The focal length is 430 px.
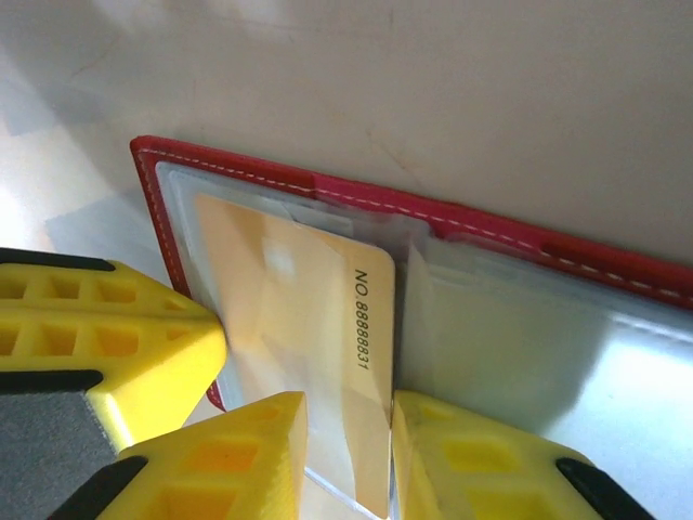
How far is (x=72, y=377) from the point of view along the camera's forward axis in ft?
0.29

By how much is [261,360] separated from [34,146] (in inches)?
5.33

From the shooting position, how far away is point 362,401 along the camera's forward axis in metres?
0.10

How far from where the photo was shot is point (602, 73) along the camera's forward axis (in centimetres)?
5.0

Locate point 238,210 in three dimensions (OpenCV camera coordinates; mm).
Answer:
(-23, -11, 95)

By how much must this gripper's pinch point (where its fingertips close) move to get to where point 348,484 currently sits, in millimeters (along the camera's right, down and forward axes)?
(0, 30, 27)

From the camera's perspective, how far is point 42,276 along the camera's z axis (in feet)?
0.36

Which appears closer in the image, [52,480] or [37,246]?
[52,480]

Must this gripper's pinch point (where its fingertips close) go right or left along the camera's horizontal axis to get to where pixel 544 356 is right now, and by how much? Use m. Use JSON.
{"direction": "right", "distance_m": 0.031}

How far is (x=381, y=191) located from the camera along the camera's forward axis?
75 millimetres

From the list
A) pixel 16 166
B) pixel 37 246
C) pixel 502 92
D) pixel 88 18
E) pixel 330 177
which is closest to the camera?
pixel 502 92

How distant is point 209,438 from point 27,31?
138 millimetres

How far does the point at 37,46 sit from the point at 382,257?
133 mm

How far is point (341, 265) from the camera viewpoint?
0.08 m

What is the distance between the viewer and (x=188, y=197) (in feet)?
0.34

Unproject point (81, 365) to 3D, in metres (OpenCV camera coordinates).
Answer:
(-0.057, 0.023, 0.091)

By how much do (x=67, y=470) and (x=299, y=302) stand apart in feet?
0.21

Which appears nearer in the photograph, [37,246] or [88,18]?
[88,18]

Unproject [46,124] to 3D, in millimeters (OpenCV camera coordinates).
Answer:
(-108, -49, 153)

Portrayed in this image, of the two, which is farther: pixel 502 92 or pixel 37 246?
pixel 37 246

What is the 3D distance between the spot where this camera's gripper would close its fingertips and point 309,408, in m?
0.02

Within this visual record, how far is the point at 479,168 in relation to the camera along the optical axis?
6.4 cm

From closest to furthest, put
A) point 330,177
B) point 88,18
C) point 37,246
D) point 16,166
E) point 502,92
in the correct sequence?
point 502,92 → point 330,177 → point 88,18 → point 16,166 → point 37,246

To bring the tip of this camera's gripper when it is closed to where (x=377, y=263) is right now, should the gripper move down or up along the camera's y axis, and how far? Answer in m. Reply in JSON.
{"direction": "up", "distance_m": 0.033}

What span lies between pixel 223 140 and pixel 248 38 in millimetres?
25

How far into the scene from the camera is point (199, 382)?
0.378ft
